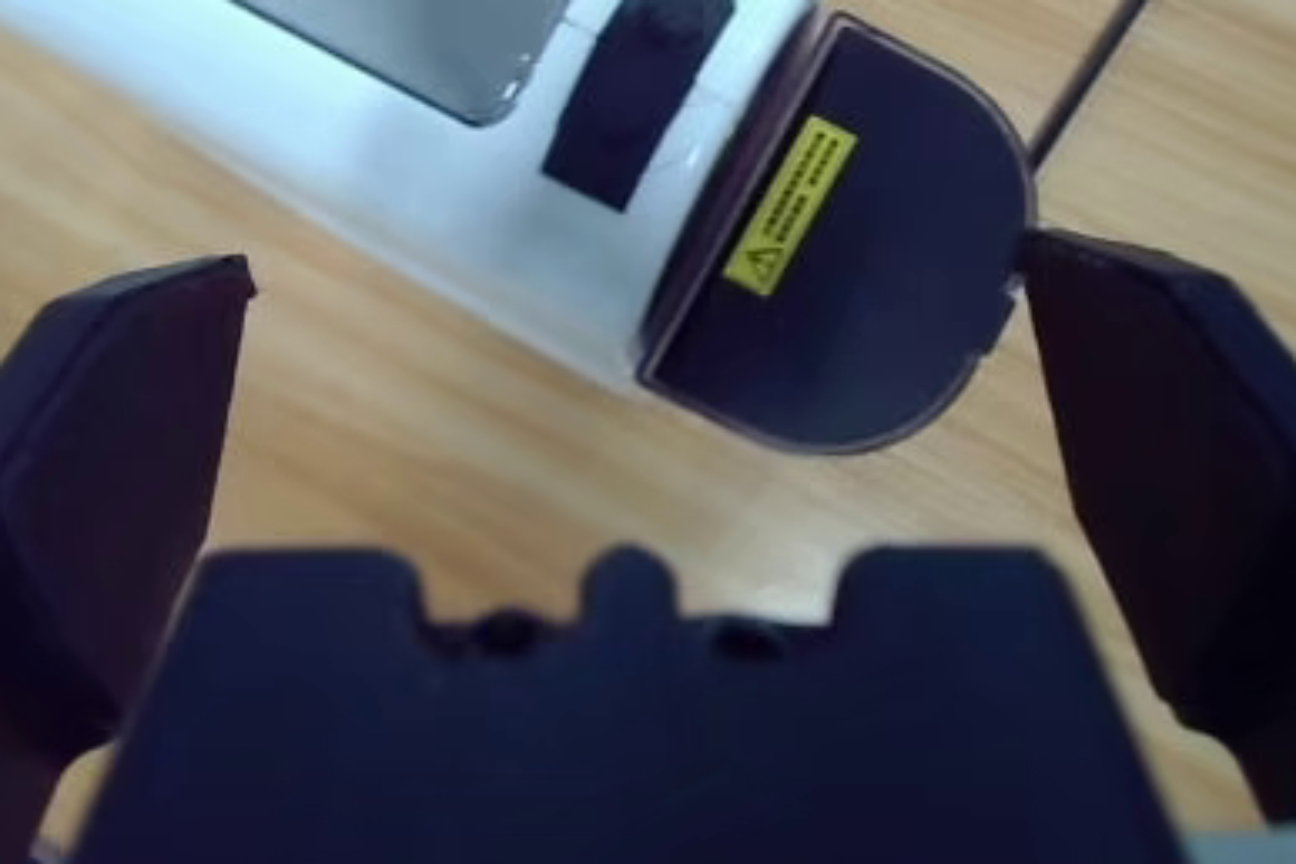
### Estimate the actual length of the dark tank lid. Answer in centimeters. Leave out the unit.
10.1

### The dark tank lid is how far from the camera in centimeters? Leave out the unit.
24.1

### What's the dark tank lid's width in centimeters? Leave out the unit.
6.7

